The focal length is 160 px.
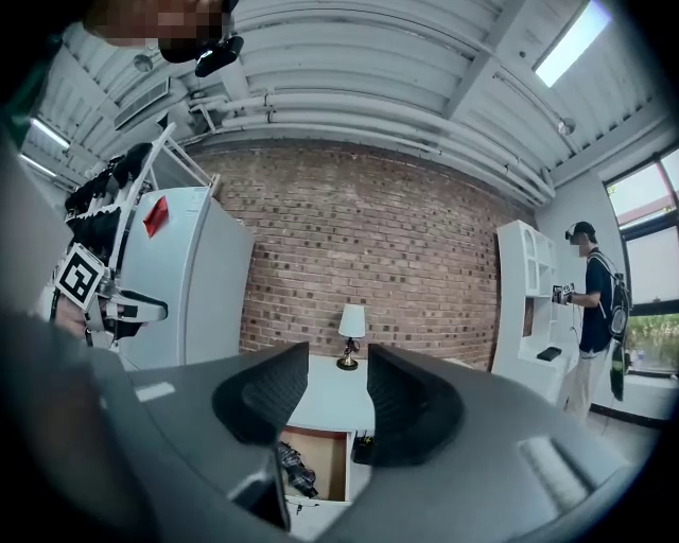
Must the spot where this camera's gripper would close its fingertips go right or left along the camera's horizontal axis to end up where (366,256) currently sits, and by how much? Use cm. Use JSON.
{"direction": "right", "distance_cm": 20.2}

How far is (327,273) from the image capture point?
42.11 inches

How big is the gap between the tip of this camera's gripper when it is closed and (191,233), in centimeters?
66.6

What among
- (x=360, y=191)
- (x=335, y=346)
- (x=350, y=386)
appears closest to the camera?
(x=350, y=386)

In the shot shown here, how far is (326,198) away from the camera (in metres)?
1.144

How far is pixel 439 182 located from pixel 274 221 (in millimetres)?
1461

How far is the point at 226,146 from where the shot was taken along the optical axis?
46.82 inches

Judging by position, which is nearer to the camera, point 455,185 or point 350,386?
point 350,386

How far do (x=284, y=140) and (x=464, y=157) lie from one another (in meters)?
1.700

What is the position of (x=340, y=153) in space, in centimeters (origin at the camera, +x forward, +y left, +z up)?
(121.5, -1.5, 97.3)

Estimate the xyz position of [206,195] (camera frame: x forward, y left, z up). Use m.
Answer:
(0.491, 0.511, 0.276)

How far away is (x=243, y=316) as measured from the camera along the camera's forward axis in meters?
0.997

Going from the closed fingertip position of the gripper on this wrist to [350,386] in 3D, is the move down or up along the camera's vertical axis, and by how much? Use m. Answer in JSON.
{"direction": "down", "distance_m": 0.509}

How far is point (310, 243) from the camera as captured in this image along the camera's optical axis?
1.092 metres

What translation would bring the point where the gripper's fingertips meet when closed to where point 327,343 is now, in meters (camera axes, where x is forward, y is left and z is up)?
(0.896, 0.065, -0.452)

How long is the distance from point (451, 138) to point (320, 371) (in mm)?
2046

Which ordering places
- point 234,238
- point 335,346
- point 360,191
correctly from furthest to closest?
1. point 360,191
2. point 335,346
3. point 234,238

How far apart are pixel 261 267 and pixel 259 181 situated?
71.0cm

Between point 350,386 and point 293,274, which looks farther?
point 293,274

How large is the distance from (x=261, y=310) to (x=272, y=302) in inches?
3.65

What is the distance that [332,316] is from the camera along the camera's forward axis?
1.031 m

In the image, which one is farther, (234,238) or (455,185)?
(455,185)

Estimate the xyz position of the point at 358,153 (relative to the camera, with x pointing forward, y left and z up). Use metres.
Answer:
(1.224, -0.172, 0.985)

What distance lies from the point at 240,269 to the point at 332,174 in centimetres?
97.5

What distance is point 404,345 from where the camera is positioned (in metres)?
1.022

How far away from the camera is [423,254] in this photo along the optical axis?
112.2 centimetres

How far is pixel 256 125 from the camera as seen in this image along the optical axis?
100.7 centimetres
